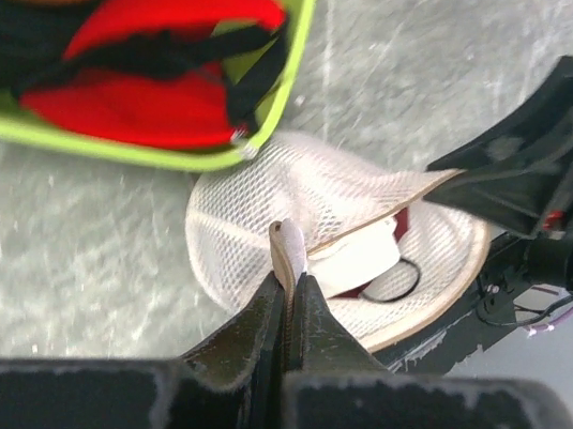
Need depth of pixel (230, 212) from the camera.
Approximately 0.335 m
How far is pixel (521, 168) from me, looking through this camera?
Approximately 0.259 m
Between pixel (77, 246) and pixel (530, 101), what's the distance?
Approximately 0.327 m
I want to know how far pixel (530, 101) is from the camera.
Approximately 0.283 m
